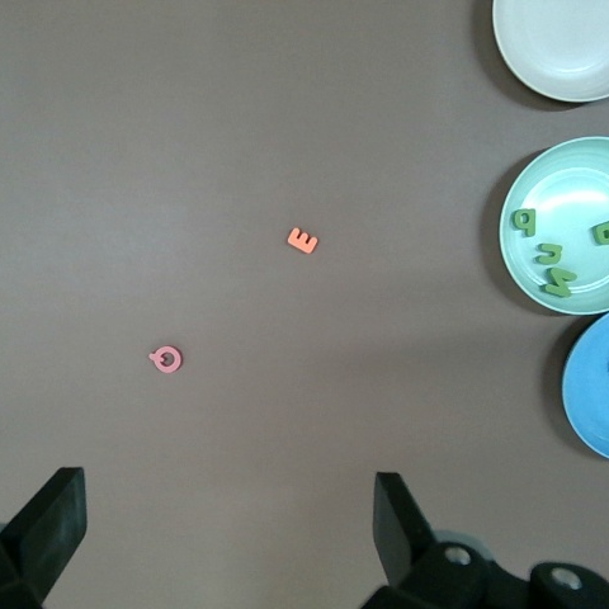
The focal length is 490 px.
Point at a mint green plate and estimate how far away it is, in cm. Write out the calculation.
Pixel: (582, 209)
Edges: (581, 138), (581, 314)
Apparent size = 314 − 138 = 176 px
Real size ≈ 19.6 cm
Depth = focal length × real size / apparent size = 490 × 19.6 / 176 = 54.6 cm
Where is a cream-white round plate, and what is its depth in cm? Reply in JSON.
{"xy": [575, 50], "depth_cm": 54.7}
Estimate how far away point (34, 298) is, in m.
0.60
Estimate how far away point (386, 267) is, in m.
0.58
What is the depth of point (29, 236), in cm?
59.3
